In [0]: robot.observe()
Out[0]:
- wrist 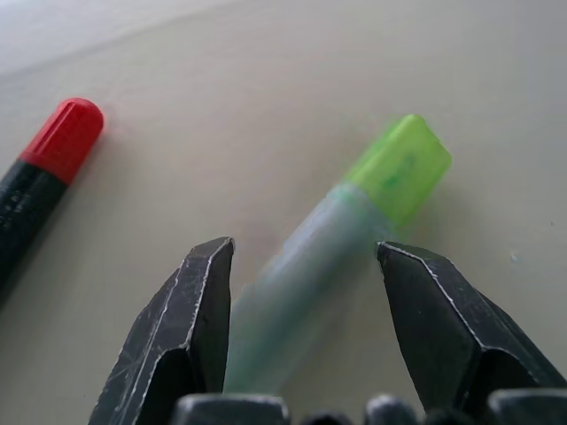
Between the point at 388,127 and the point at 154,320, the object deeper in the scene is the point at 388,127.
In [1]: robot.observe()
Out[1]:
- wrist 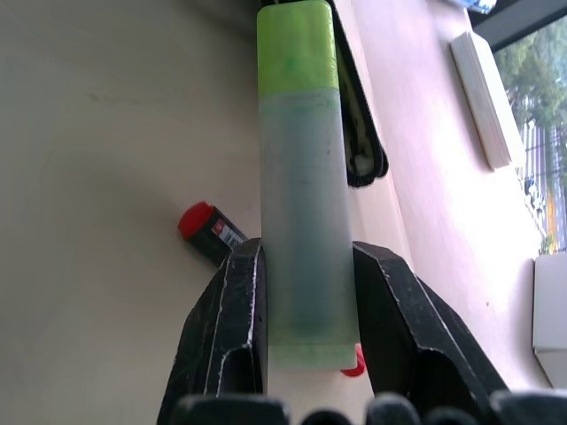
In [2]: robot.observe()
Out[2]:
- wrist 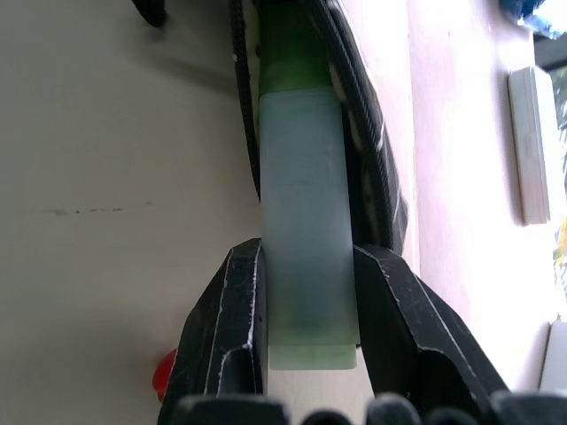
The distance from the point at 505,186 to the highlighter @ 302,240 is 0.30 m.
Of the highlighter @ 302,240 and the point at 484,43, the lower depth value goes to the highlighter @ 302,240.
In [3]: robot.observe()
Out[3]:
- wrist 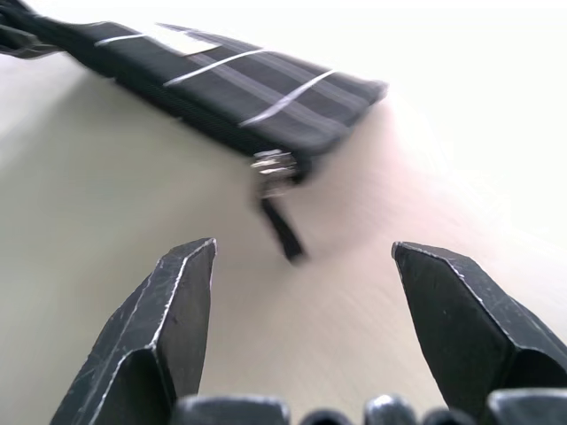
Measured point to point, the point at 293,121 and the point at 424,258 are 0.10 m apart.
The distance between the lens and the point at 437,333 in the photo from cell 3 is 0.08 m.
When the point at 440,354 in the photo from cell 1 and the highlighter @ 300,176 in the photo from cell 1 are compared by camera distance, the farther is the highlighter @ 300,176 in the photo from cell 1.
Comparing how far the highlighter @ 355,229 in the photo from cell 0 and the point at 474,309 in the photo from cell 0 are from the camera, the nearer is the point at 474,309 in the photo from cell 0.
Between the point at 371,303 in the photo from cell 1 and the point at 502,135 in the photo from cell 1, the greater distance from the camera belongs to the point at 502,135 in the photo from cell 1.
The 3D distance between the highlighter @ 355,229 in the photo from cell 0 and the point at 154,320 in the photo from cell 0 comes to 0.06 m.
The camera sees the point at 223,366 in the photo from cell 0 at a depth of 0.08 m.
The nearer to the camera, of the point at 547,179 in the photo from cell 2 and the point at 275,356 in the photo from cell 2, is the point at 275,356 in the photo from cell 2.
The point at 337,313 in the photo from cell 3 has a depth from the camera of 0.14 m.
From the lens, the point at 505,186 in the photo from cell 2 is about 0.31 m away.
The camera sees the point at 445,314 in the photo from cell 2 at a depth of 0.06 m.
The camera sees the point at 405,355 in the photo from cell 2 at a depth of 0.06 m.
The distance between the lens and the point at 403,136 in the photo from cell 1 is 0.30 m.
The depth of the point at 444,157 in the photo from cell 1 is 0.34 m.
